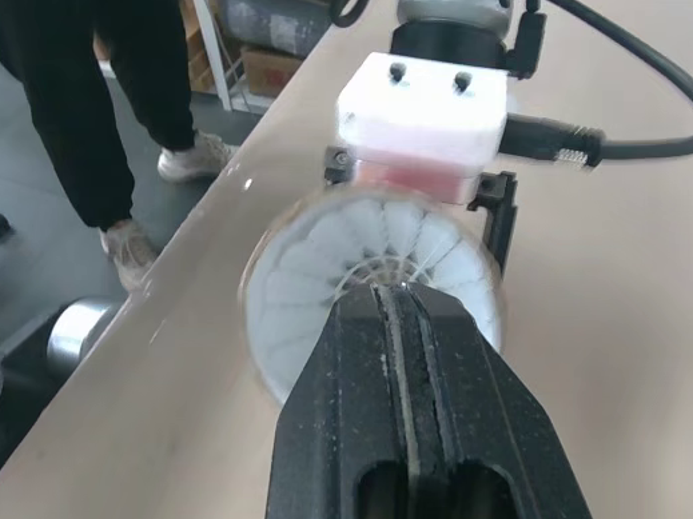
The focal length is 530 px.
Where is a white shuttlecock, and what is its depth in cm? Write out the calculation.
Position in the image: (350, 236)
Edge pixels: (244, 311), (485, 251)
Size in pixels = √((485 - 244)² + (311 - 251)²) = 248 px
Physical size ≈ 6.5 cm
Depth = focal length × physical size / size in pixels = 530 × 6.5 / 248 = 13.9 cm
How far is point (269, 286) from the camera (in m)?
0.137
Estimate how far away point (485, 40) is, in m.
0.195
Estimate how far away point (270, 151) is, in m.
0.368
